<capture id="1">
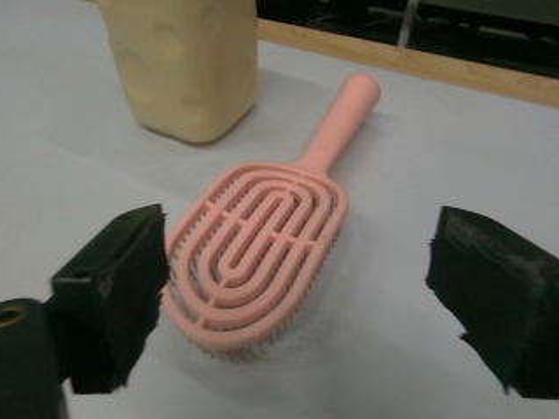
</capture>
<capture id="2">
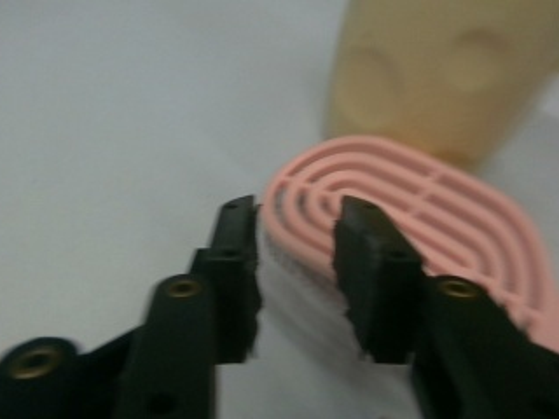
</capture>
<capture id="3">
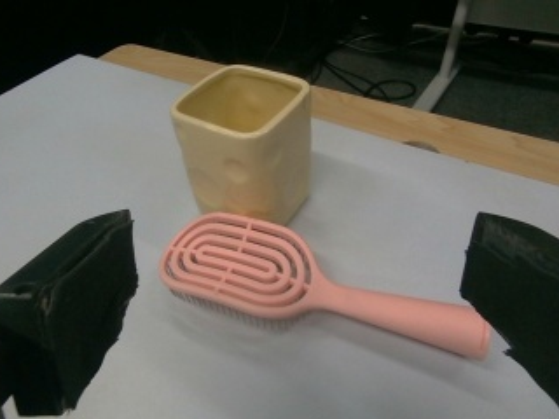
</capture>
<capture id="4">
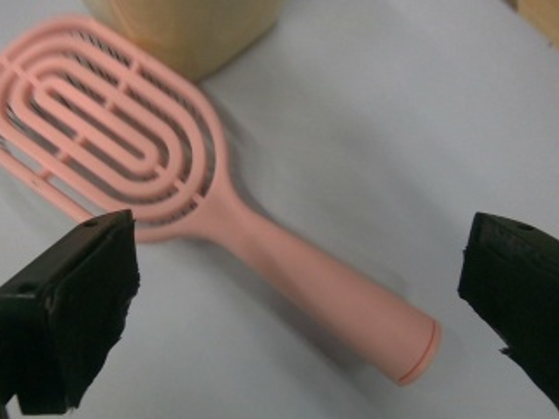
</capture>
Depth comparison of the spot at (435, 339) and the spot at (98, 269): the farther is the spot at (435, 339).
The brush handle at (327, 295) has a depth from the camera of 15.3 centimeters.
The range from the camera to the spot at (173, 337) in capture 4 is 16.8 centimeters.
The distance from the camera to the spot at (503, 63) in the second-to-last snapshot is 171.3 centimeters.
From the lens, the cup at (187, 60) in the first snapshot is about 22.6 centimeters away.
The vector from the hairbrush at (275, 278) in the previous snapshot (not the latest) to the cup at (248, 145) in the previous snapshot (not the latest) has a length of 9.1 centimeters.
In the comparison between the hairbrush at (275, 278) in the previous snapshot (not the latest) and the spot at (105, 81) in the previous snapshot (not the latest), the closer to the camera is the hairbrush at (275, 278) in the previous snapshot (not the latest).
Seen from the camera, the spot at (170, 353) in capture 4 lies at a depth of 16.7 centimeters.
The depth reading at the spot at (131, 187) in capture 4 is 14.9 centimeters.
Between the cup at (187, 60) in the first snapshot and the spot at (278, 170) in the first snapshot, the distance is 8.6 centimeters.
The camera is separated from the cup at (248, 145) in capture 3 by 23.9 centimeters.
